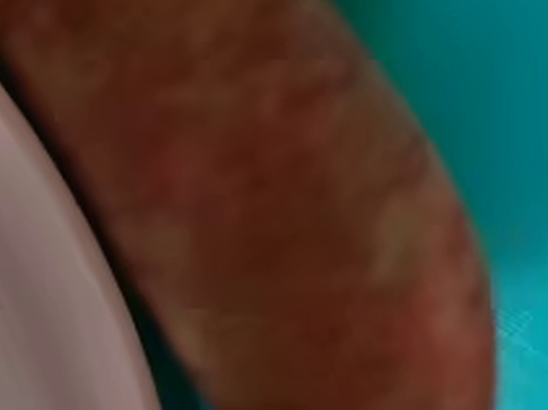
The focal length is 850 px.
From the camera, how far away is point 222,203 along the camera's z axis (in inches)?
2.49

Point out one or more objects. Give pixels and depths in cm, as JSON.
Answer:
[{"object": "orange carrot-like stick", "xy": [185, 118], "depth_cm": 6.2}]

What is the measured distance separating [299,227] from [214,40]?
0.049 ft

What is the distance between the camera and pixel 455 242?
6.7cm

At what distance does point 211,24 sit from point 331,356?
1.05 inches

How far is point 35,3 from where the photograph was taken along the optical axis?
61 mm

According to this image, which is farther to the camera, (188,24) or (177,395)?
(177,395)

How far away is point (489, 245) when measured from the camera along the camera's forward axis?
0.095 m

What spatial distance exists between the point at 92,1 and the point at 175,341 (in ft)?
0.096

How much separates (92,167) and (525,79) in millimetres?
46

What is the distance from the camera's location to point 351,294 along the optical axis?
6.4 cm

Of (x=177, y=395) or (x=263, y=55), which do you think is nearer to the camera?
(x=263, y=55)

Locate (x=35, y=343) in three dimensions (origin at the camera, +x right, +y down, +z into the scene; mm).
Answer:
(-27, 15, 91)

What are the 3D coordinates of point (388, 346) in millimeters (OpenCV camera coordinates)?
(8, 11, 65)

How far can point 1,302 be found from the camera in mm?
89

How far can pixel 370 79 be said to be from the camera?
66 millimetres

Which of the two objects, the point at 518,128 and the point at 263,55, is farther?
the point at 518,128

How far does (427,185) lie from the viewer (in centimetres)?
6.6
